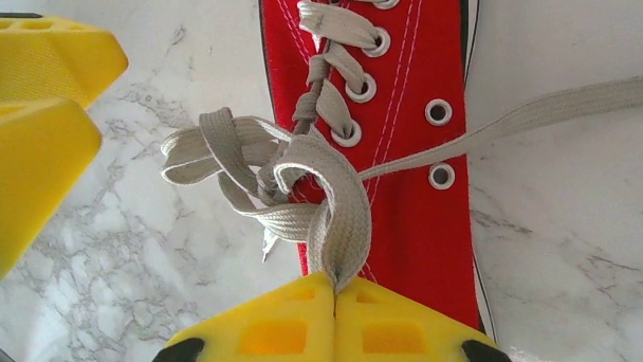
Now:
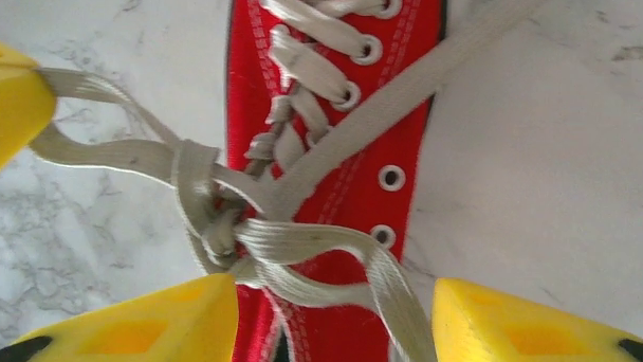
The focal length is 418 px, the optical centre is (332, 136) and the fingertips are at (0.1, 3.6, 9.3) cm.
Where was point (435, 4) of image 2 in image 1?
out of view
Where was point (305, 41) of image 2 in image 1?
[328, 3]
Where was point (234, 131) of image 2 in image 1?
[281, 114]
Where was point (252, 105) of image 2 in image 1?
[293, 84]
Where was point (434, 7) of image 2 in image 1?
out of view
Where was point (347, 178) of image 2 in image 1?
[392, 120]
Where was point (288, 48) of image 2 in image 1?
[313, 12]
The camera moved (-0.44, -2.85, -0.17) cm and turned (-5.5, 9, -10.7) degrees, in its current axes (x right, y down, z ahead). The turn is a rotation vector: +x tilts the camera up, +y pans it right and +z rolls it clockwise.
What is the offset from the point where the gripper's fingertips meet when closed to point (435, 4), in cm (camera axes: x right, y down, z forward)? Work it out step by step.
Same point in image 1: out of view, so can't triangulate
Depth ~ 12.7 cm
Right of the camera = (x - centre x) * depth / focal length = (435 - 332) * 12.7 / 418 = 3.1 cm
Down from the camera = (y - centre y) * depth / focal length = (4 - 136) * 12.7 / 418 = -4.0 cm
Offset = (right, down, depth) - fingertips = (3.1, -4.0, 12.7) - (0.1, 3.6, 9.3) = (3.0, -7.6, 3.4) cm
Between the fingers? no
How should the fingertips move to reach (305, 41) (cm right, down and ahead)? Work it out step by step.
Same point in image 1: (328, 3)
Lens distortion: small
Corrected for the turn = (328, 3) rotated by (5.5, -9, 10.7) degrees = (291, -49)
Disparity in y = -49 - 41 = -90 px
Pixels from centre = -49 - 136 = -185 px
Depth = (focal length * move down - pixels from centre * move ahead) / disparity = (418 * (-2.85) - (-185) * (-0.17)) / (-90) = (-1191.3 - 31.45) / (-90) = -1222.75 / (-90) = 13.6 cm
Right of the camera = (x - centre x) * depth / focal length = (305 - 332) * 13.6 / 418 = -0.9 cm
Down from the camera = (y - centre y) * depth / focal length = (41 - 136) * 13.6 / 418 = -3.1 cm
Offset = (right, down, depth) - fingertips = (-0.9, -3.1, 13.6) - (0.1, 3.6, 9.3) = (-1.0, -6.7, 4.3) cm
Between the fingers? no
